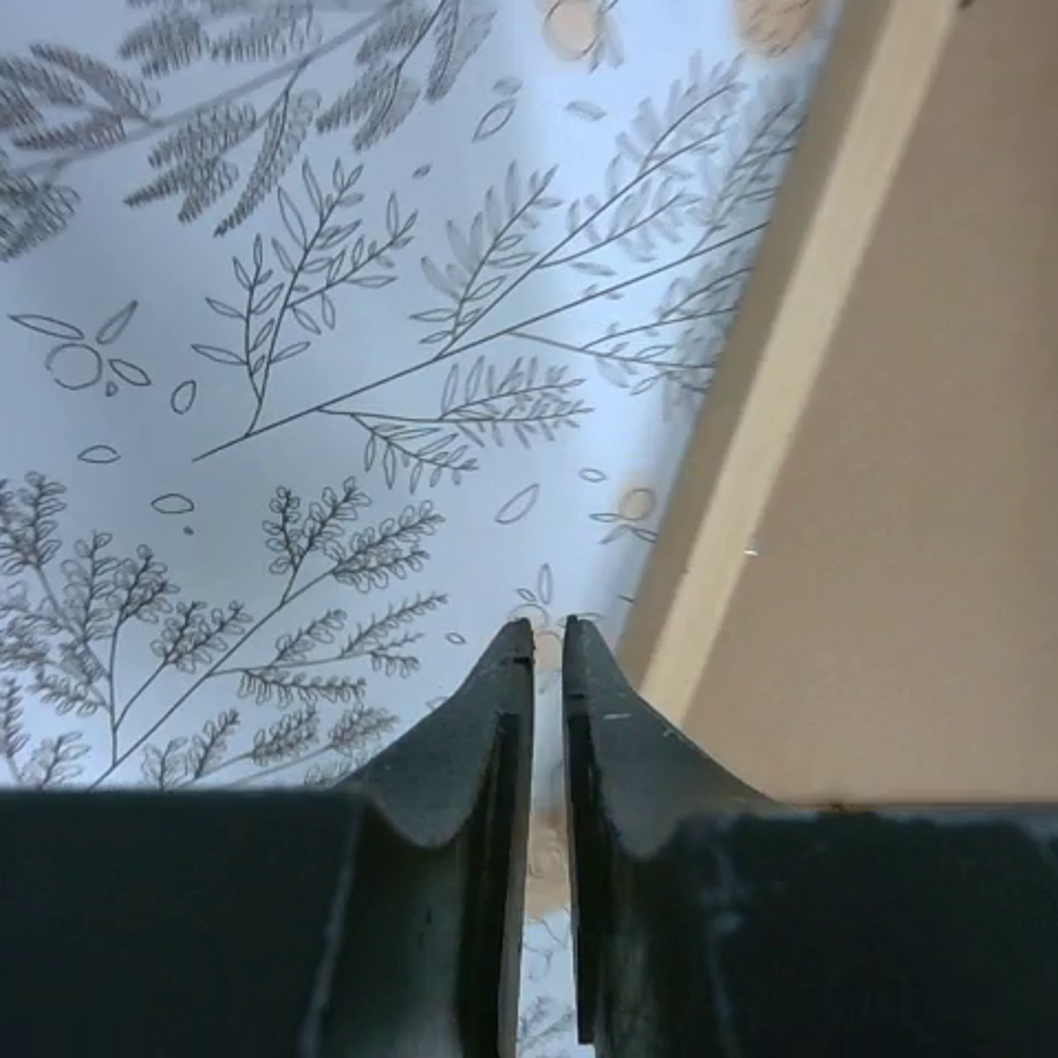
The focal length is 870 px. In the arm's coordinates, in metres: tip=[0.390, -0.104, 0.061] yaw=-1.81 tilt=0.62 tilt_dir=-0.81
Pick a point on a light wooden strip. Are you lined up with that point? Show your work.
Light wooden strip: at (889, 42)
Where the gripper would land if it went straight down: (474, 554)
Offset right in the picture ≈ 0.086 m
Offset up in the picture ≈ 0.102 m
Picture right, in the arm's axes = (cos(yaw), sin(yaw)) = (cos(-1.81), sin(-1.81)) = (-0.237, -0.972)
Picture up, in the arm's axes = (-sin(yaw), cos(yaw)) = (0.972, -0.237)
Move = offset right × picture right + offset up × picture up = 0.086 × (-0.237, -0.972) + 0.102 × (0.972, -0.237) = (0.079, -0.108) m
Goal = tip + move = (0.390, -0.104) + (0.079, -0.108) = (0.469, -0.212) m
Length of the move = √(0.079² + (-0.108)²) = 0.134 m
Lined up (within 0.02 m)? 0.134 ≥ 0.02, so no
